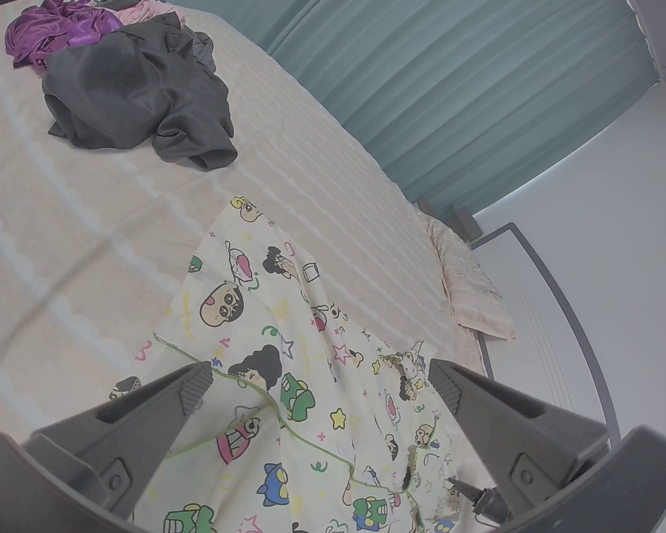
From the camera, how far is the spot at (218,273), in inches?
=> 9.0in
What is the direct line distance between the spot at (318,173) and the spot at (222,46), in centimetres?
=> 59.2cm
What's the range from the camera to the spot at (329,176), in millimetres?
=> 570mm
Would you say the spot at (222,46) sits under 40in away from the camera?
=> yes
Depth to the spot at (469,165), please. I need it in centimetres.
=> 134.1cm
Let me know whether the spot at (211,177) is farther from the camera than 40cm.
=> no
